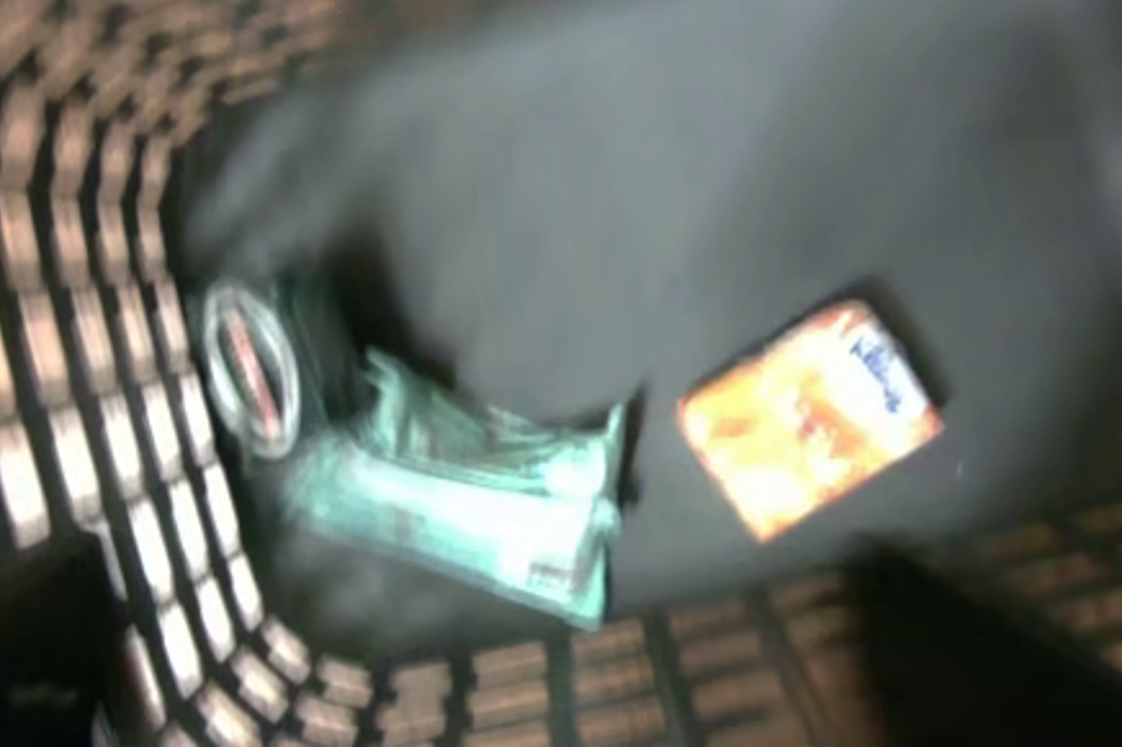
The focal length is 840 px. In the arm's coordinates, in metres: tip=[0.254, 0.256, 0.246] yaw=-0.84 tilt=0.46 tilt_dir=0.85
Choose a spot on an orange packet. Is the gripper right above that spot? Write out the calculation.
Orange packet: at (814, 413)
Going straight down, the gripper lands at: (512, 373)
Gap right in the image: about 0.105 m
Gap up in the image: about -0.009 m
Image right, in the arm's axes = (cos(yaw), sin(yaw)) = (cos(-0.84), sin(-0.84)) = (0.667, -0.745)
Image up, in the arm's axes = (-sin(yaw), cos(yaw)) = (0.745, 0.667)
Move = gap right * image right + gap up * image up = 0.105 * (0.667, -0.745) + (-0.009) * (0.745, 0.667) = (0.063, -0.084) m
Target = tip + move = (0.254, 0.256) + (0.063, -0.084) = (0.317, 0.172) m
Length of the move = sqrt(0.063^2 + (-0.084)^2) = 0.105 m
Lined up (within 0.02 m)? 0.105 >= 0.02, so no
